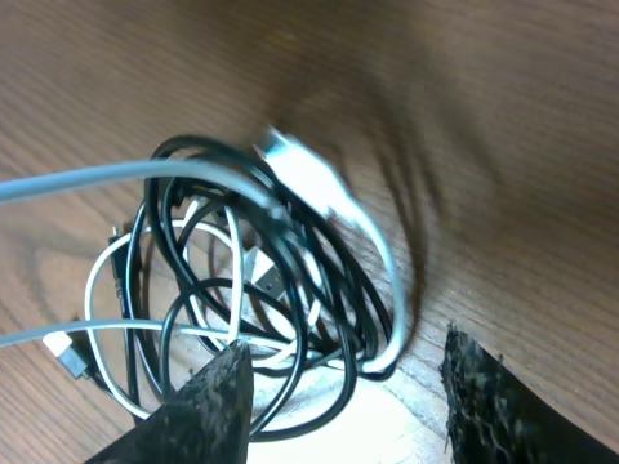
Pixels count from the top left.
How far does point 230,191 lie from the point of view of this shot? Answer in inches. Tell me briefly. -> The range from the camera to point 230,191 is 7 inches.
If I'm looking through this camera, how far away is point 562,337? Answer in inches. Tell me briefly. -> In camera coordinates, point 562,337 has a depth of 6 inches.
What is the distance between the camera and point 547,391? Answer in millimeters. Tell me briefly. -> The camera is separated from point 547,391 by 150 millimeters.
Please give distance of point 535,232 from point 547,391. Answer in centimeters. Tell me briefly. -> As the crow flies, point 535,232 to point 547,391 is 6 centimeters.
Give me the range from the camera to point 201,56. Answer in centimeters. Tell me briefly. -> From the lens, point 201,56 is about 20 centimeters away.
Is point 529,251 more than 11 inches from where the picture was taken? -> No
